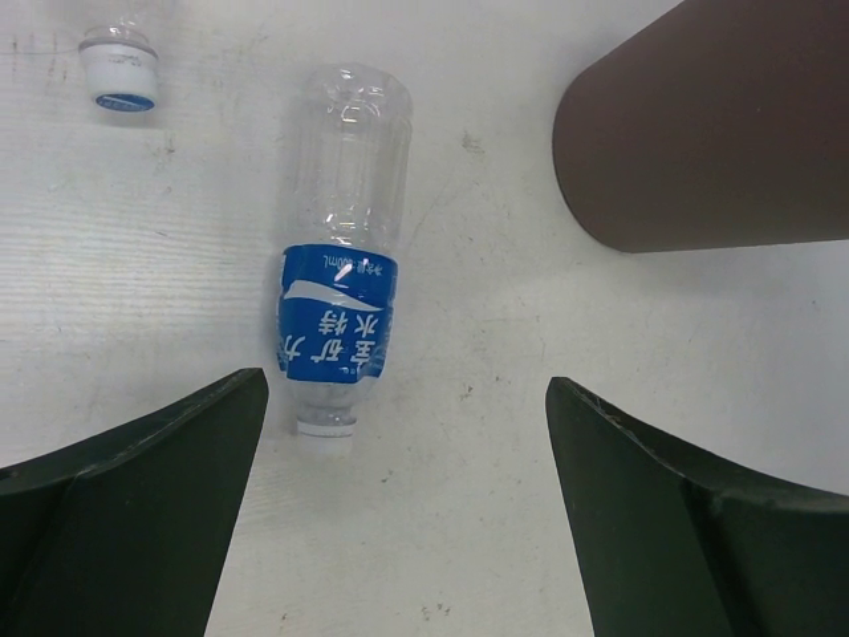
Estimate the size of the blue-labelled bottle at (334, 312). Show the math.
Real size: about 19.9 cm
Edge pixels: (319, 446), (364, 67)
Size in pixels = sqrt((364 - 319)^2 + (446 - 67)^2) = 382 px
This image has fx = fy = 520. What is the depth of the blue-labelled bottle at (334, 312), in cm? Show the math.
Depth = focal length * real size / size in pixels = 520 * 19.9 / 382 = 27.1 cm
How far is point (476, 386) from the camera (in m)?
0.369
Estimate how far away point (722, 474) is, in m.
0.079
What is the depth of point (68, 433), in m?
0.261
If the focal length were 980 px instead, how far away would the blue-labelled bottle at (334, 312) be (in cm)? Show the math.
Depth = focal length * real size / size in pixels = 980 * 19.9 / 382 = 51.1 cm
